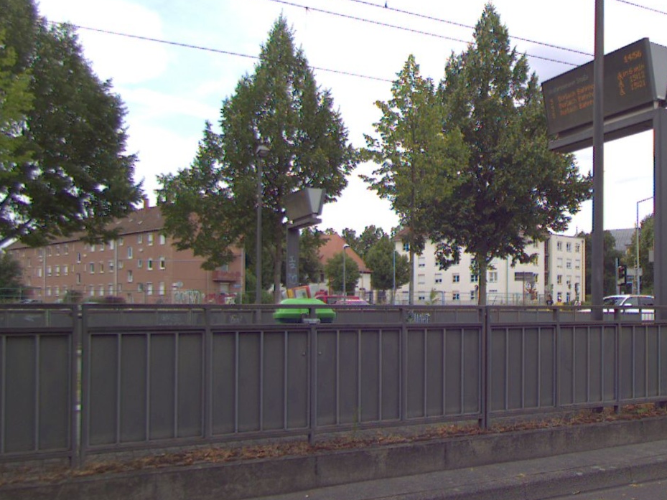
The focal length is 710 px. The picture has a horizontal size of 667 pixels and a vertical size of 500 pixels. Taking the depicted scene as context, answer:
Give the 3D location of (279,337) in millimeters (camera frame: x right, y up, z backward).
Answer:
(-347, -568, -4872)

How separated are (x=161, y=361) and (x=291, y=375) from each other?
833 mm

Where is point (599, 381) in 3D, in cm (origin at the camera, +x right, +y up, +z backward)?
(234, -111, -589)

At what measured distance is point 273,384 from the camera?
4887 millimetres

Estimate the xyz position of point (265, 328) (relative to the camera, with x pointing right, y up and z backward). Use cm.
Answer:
(-44, -51, -488)

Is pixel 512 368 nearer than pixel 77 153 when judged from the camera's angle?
Yes

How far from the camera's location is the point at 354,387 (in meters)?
5.07

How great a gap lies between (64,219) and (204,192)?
192 inches

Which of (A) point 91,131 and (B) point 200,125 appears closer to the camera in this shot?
(A) point 91,131

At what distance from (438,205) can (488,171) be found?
582 cm

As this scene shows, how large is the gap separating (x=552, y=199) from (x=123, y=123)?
19682 mm

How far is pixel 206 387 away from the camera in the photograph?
472 cm

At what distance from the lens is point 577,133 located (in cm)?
752

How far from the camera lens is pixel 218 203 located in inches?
1127

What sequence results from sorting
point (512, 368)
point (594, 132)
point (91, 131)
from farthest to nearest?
point (91, 131) → point (594, 132) → point (512, 368)

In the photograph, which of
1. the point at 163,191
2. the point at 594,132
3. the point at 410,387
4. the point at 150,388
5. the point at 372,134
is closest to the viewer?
the point at 150,388

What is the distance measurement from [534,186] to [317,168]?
1179cm

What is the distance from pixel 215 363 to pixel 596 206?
357 cm

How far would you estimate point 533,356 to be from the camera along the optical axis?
5.64 meters

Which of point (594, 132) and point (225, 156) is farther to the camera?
point (225, 156)

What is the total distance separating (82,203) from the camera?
2731 cm

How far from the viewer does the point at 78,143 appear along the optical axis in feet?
84.1

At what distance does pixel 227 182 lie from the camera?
96.8 ft
